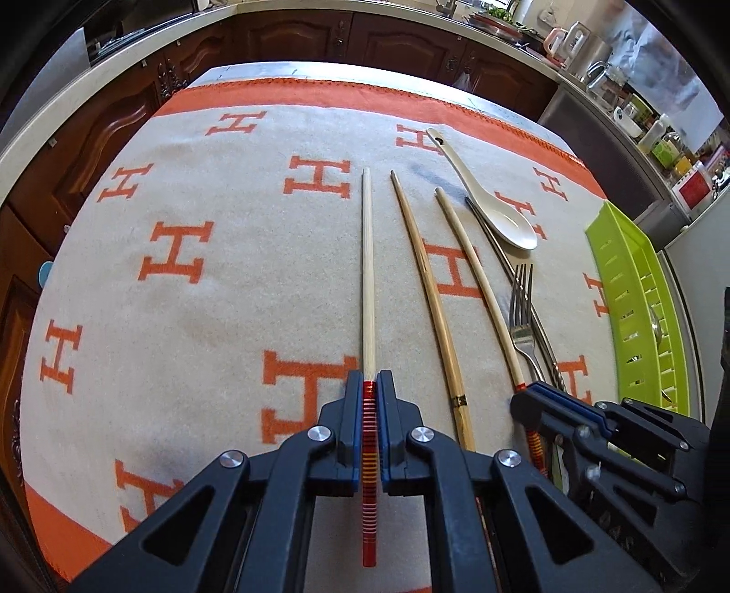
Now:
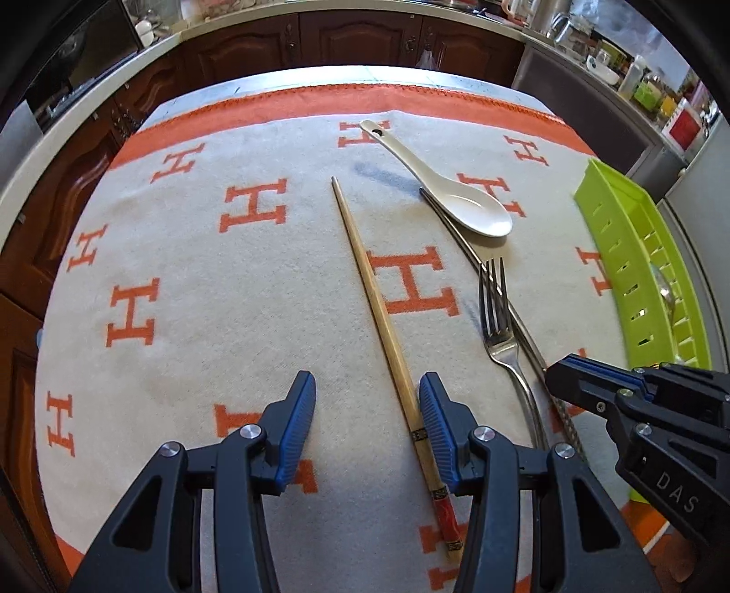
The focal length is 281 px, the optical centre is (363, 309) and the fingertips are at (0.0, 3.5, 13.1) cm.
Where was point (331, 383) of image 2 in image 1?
[385, 344]
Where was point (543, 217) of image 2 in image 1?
[560, 242]
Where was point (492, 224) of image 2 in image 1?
[523, 239]
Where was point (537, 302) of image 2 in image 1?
[551, 309]
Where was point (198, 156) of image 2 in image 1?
[259, 122]
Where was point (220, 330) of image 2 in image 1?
[280, 280]
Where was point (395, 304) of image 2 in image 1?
[443, 286]
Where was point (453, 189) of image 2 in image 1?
[494, 204]
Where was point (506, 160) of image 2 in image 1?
[535, 189]
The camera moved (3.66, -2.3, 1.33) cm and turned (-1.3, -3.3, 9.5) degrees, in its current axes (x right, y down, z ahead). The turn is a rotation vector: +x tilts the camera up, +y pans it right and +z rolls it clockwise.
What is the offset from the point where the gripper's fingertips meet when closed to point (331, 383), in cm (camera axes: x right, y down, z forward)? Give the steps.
Same point in image 1: (385, 344)
Lens distortion: small
Without the rotation = (385, 344) rotated by (1.3, 3.3, -9.5) degrees = (406, 332)
Parallax in x = 406 − 331 = 75 px
Pixels from centre = 406 − 363 = 43 px
Depth = (focal length × move right − pixels from centre × move ahead) / parallax = (281 × 3.66 − 43 × 1.33) / 75 = (1028.46 − 57.19) / 75 = 971.27 / 75 = 13.0 cm
Right of the camera = (x − centre x) × depth / focal length = (331 − 363) × 13.0 / 281 = -1.5 cm
Down from the camera = (y − centre y) × depth / focal length = (383 − 309) × 13.0 / 281 = 3.4 cm
From the fingertips = (right, down, depth) − fingertips = (-1.5, 3.4, 13.0) − (0.0, 3.5, 13.1) = (-1.5, -0.1, -0.1) cm
Between the fingers? yes
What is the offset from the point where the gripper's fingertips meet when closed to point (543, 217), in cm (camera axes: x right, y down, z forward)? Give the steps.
Same point in image 1: (560, 242)
Lens distortion: too large to triangulate
Estimated depth ≈ 18.4 cm
Right of the camera ≈ 14.5 cm
Down from the camera ≈ -7.4 cm
From the fingertips = (right, down, depth) − fingertips = (14.5, -7.4, 18.4) − (0.0, 3.5, 13.1) = (14.5, -10.9, 5.3) cm
Between the fingers? no
